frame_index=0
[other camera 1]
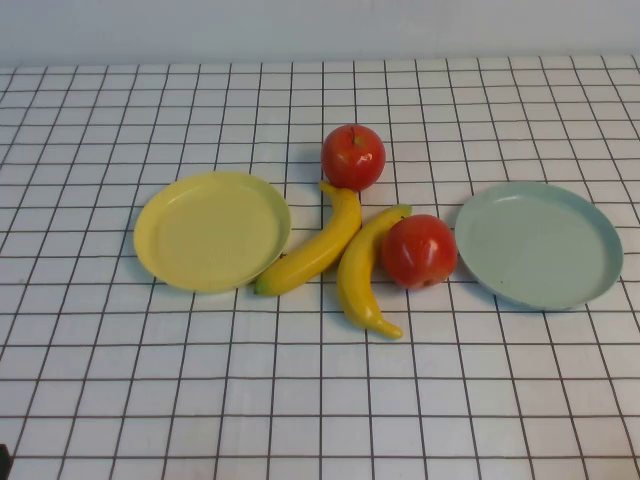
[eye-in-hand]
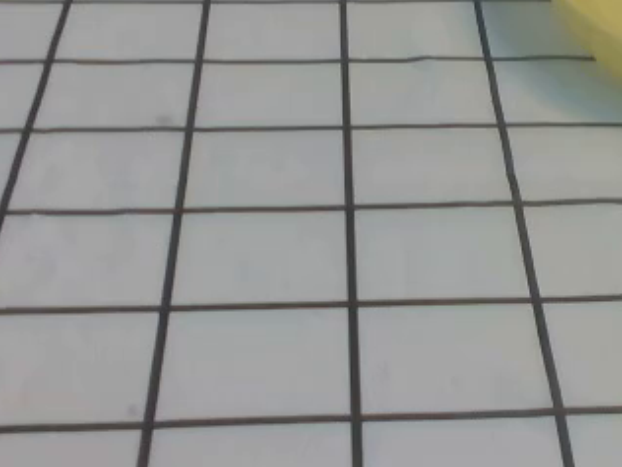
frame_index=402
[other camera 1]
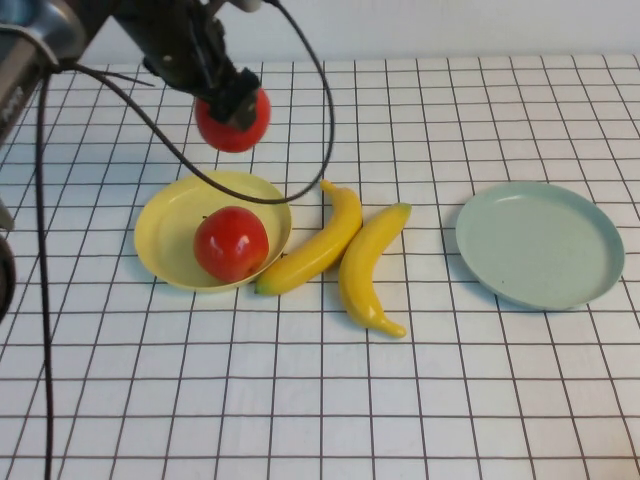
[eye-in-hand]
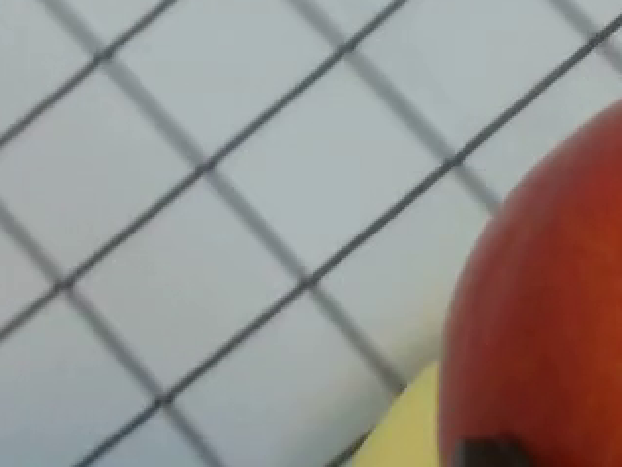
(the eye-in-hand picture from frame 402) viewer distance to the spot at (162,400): 30.7 centimetres
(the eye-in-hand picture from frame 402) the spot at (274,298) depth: 30.4 centimetres
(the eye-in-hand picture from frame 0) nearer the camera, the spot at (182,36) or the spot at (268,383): The spot at (268,383)
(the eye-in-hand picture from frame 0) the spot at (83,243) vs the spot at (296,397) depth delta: 4.8 centimetres
